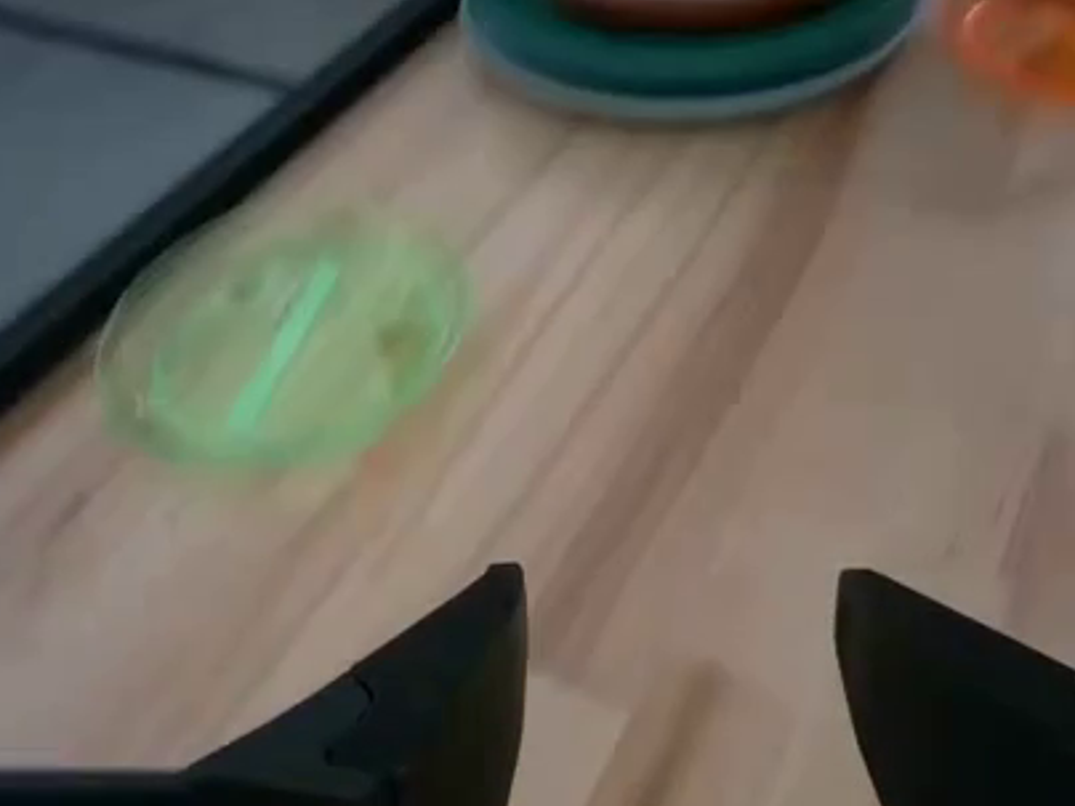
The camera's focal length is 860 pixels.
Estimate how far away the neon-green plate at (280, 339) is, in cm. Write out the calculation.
Physical size ≈ 15.1 cm
Edges: (105, 405), (469, 306)
Size in pixels = √((469 - 105)² + (405 - 306)²) = 377 px
Distance from the camera = focal length · physical size / size in pixels = 860 · 15.1 / 377 = 34.4 cm
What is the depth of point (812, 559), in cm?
28.7
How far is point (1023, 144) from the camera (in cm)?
42.0
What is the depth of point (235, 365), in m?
0.354
